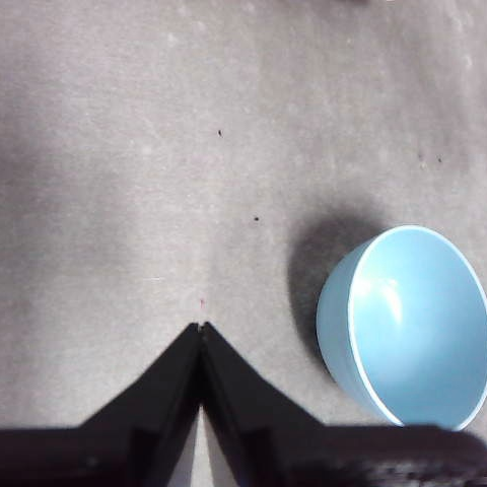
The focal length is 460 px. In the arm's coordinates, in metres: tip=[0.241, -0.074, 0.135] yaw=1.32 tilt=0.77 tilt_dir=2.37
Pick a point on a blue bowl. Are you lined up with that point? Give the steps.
Blue bowl: pixel (405, 324)
Spot straight below the gripper: (94, 368)
Gap right in the image: about 0.213 m
Gap up in the image: about 0.031 m
Image right, in the arm's axes = (cos(yaw), sin(yaw)) = (cos(1.32), sin(1.32)) = (0.248, 0.969)
Image up, in the arm's axes = (-sin(yaw), cos(yaw)) = (-0.969, 0.248)
Move = gap right * image right + gap up * image up = 0.213 * (0.248, 0.969) + 0.031 * (-0.969, 0.248) = (0.023, 0.214) m
Target = tip + move = (0.241, -0.074) + (0.023, 0.214) = (0.264, 0.140) m
Length of the move = sqrt(0.023^2 + 0.214^2) = 0.215 m
Lined up (within 0.02 m)? 0.215 >= 0.02, so no
